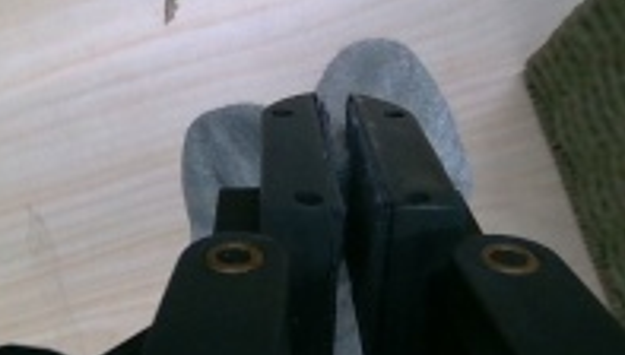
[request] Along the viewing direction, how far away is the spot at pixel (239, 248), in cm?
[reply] About 7.9 centimetres
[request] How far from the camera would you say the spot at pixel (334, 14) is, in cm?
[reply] About 29.1 centimetres
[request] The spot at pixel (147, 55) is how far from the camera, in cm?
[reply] About 29.0 centimetres
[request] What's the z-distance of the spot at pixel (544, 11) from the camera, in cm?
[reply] About 29.1 centimetres
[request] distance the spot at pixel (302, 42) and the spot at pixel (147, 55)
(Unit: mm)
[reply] About 66 millimetres
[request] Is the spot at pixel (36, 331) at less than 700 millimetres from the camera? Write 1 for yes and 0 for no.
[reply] 1
